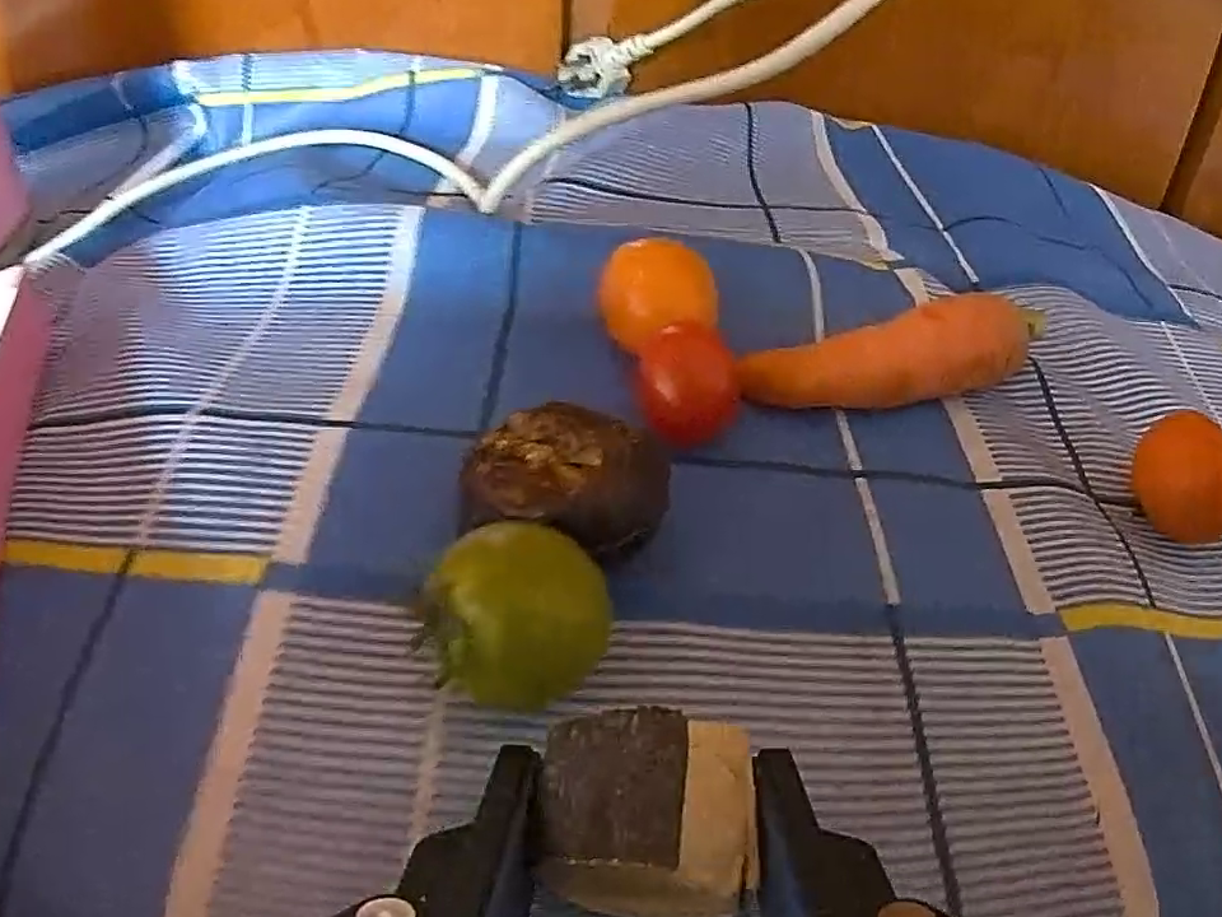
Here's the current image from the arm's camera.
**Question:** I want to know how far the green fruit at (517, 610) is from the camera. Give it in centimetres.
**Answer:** approx. 12.5 cm

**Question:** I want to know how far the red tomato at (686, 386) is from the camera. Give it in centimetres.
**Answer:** approx. 18.3 cm

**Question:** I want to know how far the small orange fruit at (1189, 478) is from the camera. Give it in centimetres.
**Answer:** approx. 17.6 cm

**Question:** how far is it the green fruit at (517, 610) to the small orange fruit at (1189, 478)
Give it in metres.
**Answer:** approx. 0.181 m

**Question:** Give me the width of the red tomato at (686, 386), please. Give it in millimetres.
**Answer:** approx. 24 mm

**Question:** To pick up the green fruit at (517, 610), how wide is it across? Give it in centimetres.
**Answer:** approx. 3.2 cm

